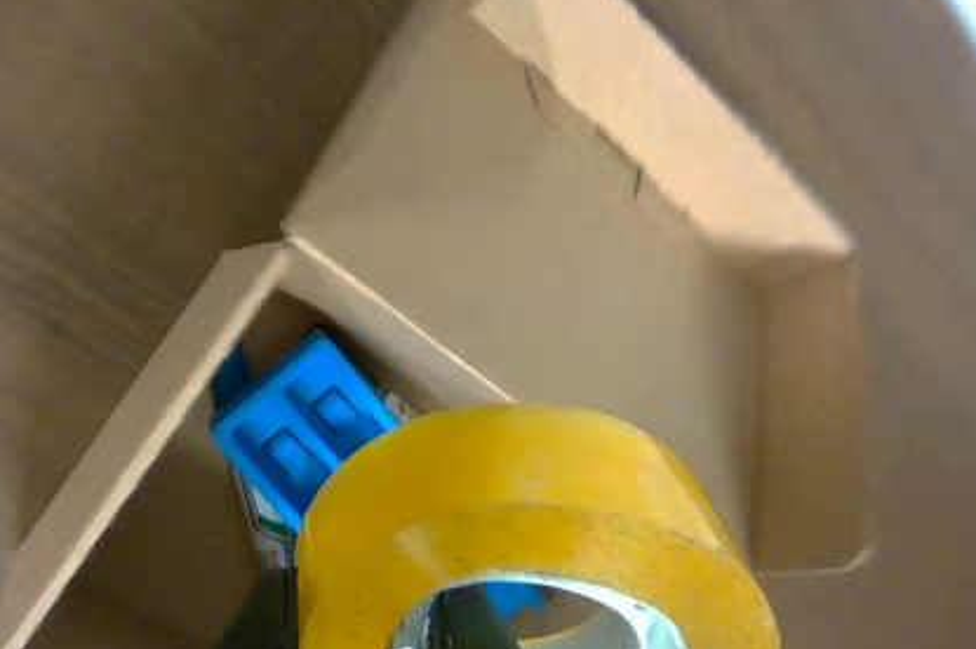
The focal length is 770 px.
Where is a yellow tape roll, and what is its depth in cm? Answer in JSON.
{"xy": [511, 490], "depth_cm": 7.9}
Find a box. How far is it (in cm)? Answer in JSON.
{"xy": [497, 255], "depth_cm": 23.4}
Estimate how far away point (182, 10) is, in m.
0.279
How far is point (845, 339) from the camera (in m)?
0.281
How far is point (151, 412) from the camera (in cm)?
20.6
